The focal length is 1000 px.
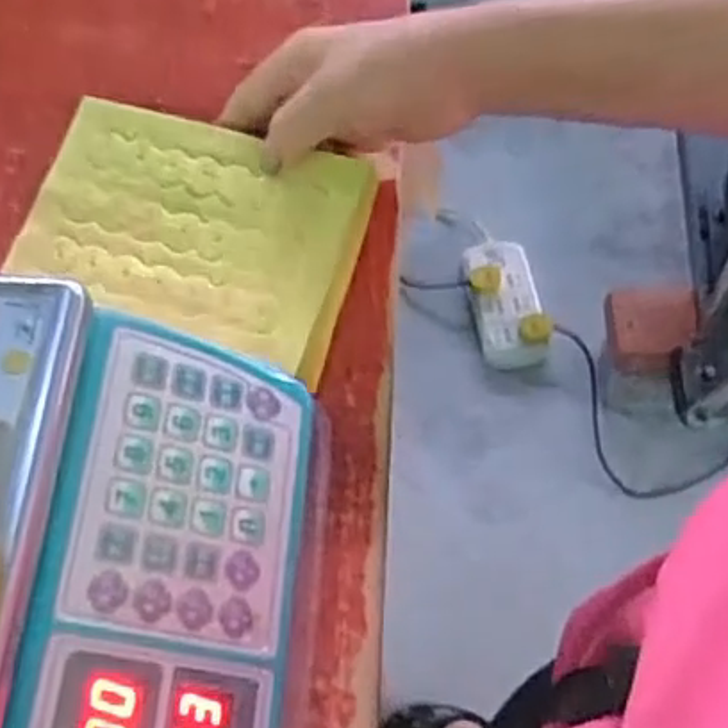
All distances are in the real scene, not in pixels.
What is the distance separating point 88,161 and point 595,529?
1.104 m

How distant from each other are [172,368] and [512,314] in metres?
1.107

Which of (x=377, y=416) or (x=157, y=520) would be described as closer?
(x=157, y=520)

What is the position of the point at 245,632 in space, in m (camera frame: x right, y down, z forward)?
(-0.046, 0.103, 0.391)

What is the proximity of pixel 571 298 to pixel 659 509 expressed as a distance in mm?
390

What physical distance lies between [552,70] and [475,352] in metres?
1.072

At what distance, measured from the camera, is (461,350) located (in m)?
1.513

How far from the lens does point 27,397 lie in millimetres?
369

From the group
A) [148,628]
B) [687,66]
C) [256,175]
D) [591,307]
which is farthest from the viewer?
[591,307]

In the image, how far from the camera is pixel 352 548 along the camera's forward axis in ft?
1.486

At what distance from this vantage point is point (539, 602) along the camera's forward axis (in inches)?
58.19

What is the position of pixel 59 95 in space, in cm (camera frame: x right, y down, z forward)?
(-17.7, -15.7, 57.3)

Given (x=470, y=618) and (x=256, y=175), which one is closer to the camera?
(x=256, y=175)

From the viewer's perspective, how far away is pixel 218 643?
0.384 metres

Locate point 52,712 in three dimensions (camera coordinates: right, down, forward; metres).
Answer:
(-0.107, 0.119, 0.347)

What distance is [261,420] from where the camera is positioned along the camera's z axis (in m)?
0.427

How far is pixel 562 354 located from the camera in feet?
4.764

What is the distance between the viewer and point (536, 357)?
1.430m

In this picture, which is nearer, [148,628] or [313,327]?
[148,628]

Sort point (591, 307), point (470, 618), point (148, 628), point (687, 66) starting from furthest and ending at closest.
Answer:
point (591, 307)
point (470, 618)
point (687, 66)
point (148, 628)

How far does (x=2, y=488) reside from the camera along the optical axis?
13.93 inches

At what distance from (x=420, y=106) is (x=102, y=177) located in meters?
0.165

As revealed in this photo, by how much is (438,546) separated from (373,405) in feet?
3.275
